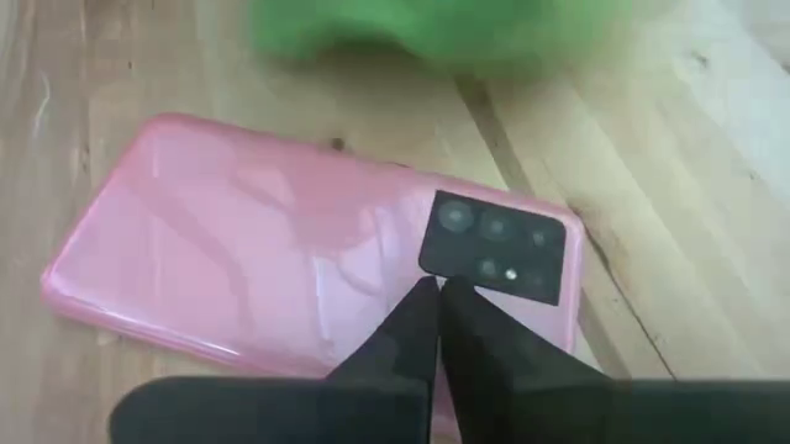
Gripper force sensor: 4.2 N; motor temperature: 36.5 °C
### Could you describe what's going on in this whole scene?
A pink phone lies face down on a pale wooden surface, with its dark camera panel showing. The black tips of a gripper reach in from the bottom of the view, over part of the phone. Something bright green and blurry is at the top.

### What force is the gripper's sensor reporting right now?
The gripper force sensor reads 4.2 N.

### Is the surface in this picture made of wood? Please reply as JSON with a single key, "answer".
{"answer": "yes"}

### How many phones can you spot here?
Just one

### How far does the pink phone located at x=295, y=265 sit from the gripper fingertips (meters)? Round it.
Approximately 0.04 m.

